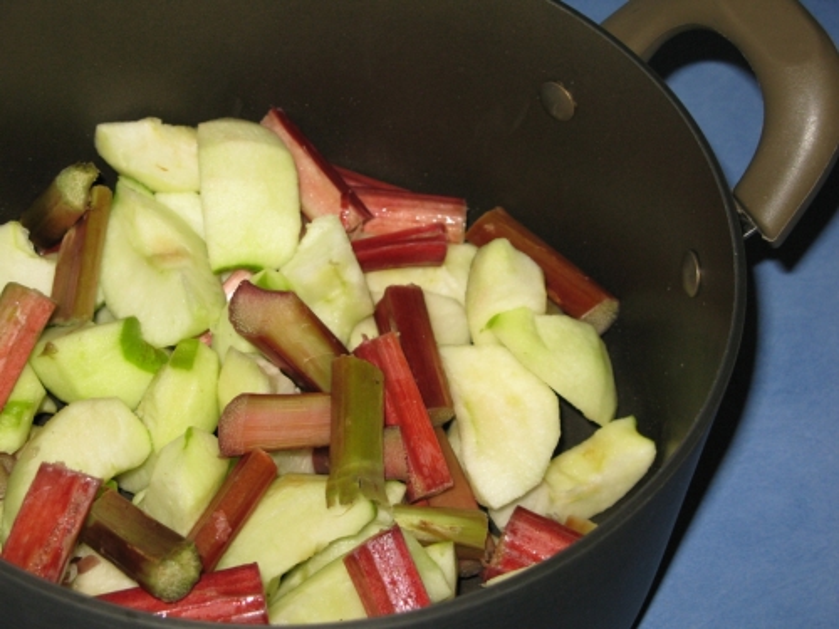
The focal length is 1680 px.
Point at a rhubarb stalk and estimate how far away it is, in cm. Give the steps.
Location: (408, 418)
Endpoints: (380, 336), (435, 492)
Apparent size = √((435 − 380)² + (492 − 336)²) = 165 px
Real size ≈ 5.3 cm
Distance from the camera = focal length × real size ÷ apparent size = 1680 × 5.3 ÷ 165 = 54.0 cm
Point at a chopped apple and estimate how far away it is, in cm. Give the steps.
Location: (156, 269)
Endpoints: (116, 185), (190, 336)
Apparent size = √((190 − 116)² + (336 − 185)²) = 168 px
Real size ≈ 5.7 cm
Distance from the camera = focal length × real size ÷ apparent size = 1680 × 5.7 ÷ 168 = 57.0 cm
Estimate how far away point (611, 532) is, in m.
0.433
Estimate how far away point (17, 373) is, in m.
0.548
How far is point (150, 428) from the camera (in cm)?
54.2
